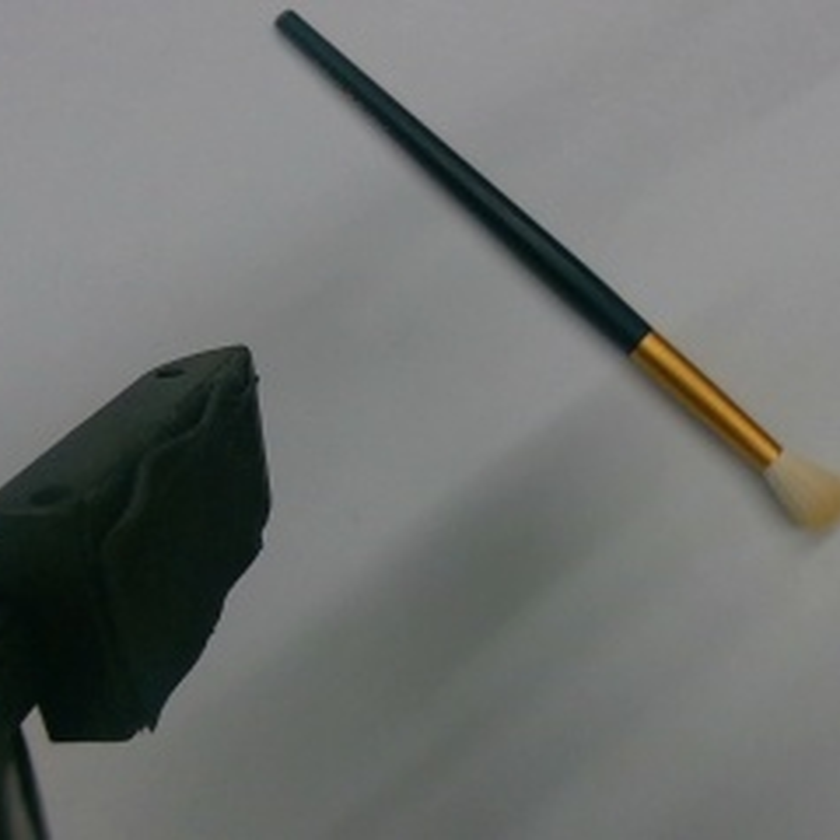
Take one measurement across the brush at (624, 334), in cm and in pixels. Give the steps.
Real span ≈ 12.7 cm
Edges: (375, 121), (837, 517)
Span in pixels = √((837 − 375)² + (517 − 121)²) = 608 px
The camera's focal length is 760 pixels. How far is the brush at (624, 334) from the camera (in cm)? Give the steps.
Depth = focal length × real span ÷ span in pixels = 760 × 12.7 ÷ 608 = 15.9 cm
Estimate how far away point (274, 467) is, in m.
0.149
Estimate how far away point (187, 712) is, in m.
0.140
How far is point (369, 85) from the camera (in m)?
0.163
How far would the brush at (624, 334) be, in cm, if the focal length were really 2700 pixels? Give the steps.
Depth = focal length × real span ÷ span in pixels = 2700 × 12.7 ÷ 608 = 56.4 cm
